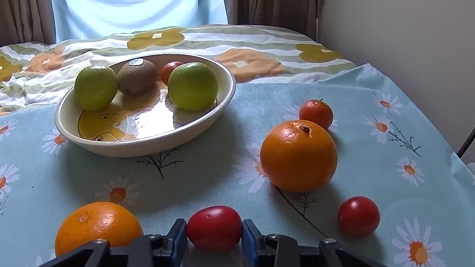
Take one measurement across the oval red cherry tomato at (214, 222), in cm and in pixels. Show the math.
True span ≈ 2.6 cm
Edges: (214, 206), (214, 251)
Span in pixels = 251 - 206 = 45 px
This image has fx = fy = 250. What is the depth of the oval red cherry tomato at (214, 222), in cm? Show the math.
Distance from the camera = focal length × true span / span in pixels = 250 × 2.6 / 45 = 14.4 cm
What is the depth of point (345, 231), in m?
0.15
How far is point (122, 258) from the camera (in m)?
0.09
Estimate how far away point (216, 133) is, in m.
0.25
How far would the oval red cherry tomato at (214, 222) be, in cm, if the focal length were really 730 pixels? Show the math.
Distance from the camera = focal length × true span / span in pixels = 730 × 2.6 / 45 = 42.2 cm
